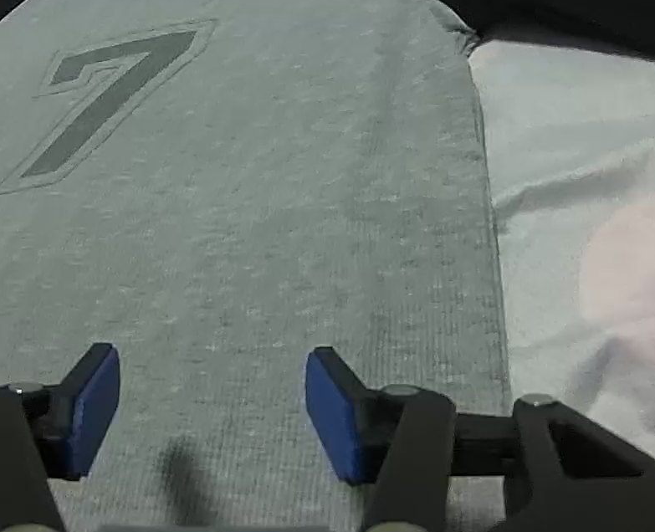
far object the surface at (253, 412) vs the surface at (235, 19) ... surface at (235, 19)
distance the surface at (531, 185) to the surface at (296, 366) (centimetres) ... 10.5
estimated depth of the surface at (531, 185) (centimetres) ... 21.6
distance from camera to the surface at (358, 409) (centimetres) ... 10.0
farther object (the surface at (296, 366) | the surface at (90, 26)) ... surface at (90, 26)
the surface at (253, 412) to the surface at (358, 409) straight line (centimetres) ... 9.4
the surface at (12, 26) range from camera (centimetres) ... 37.2
